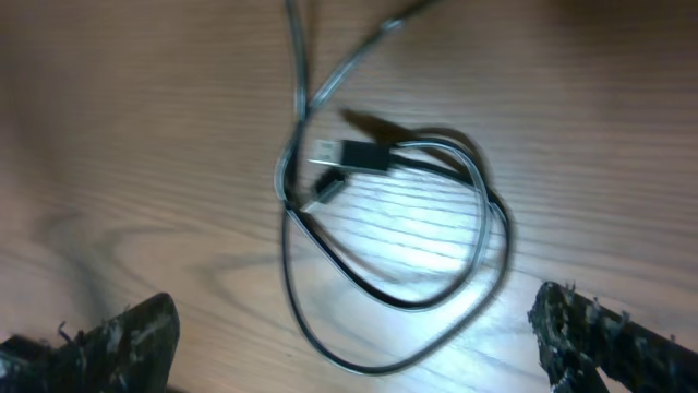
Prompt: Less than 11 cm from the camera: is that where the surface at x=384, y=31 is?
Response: nope

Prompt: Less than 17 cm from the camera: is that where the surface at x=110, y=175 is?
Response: nope

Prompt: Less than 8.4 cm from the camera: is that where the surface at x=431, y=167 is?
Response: nope

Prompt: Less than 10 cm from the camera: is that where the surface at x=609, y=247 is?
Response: nope

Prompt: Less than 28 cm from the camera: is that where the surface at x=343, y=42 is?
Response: yep

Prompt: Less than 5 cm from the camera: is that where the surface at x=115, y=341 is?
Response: nope

